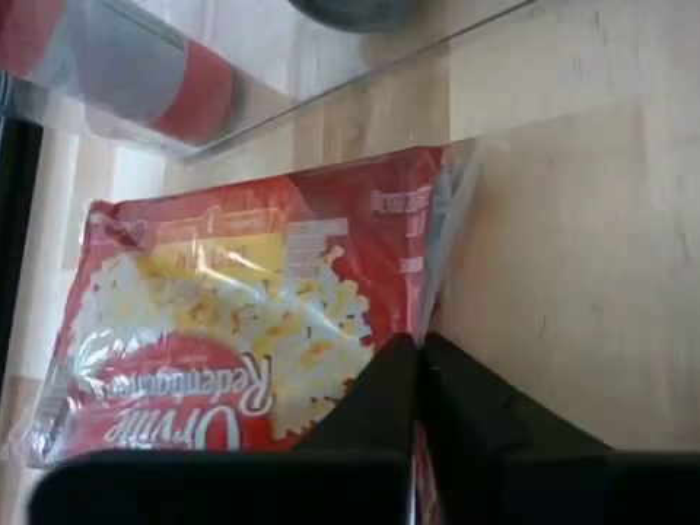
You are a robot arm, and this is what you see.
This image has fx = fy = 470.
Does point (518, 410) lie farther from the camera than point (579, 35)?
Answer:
no
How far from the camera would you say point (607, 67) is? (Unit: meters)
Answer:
0.087
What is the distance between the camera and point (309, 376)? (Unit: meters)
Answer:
0.104
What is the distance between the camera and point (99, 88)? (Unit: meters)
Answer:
0.144
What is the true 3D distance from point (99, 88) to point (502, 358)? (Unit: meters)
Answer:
0.136
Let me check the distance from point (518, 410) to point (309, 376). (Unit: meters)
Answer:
0.050
